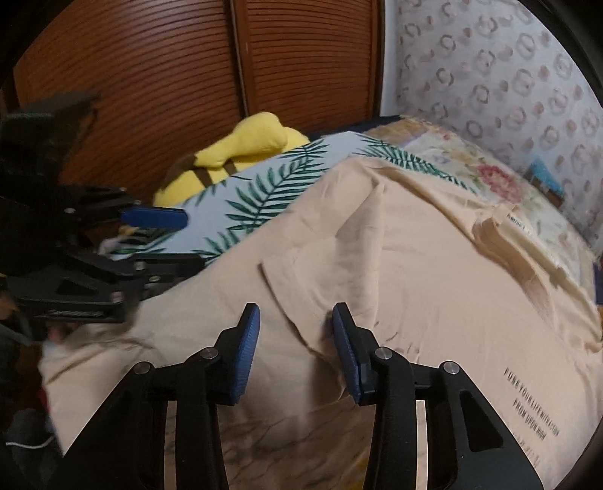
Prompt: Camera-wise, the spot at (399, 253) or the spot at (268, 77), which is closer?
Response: the spot at (399, 253)

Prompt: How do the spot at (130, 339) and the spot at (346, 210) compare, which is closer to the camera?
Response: the spot at (130, 339)

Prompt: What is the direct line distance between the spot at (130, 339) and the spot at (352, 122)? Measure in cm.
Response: 115.3 centimetres

